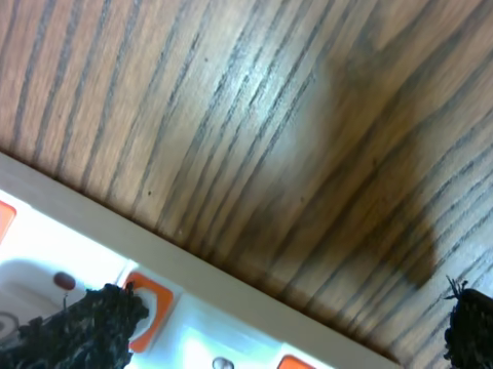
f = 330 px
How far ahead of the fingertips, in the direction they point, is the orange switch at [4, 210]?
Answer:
1.6 cm
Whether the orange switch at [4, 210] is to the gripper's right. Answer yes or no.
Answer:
no
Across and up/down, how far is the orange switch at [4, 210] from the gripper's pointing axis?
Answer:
left by 8.9 cm; up by 2.1 cm
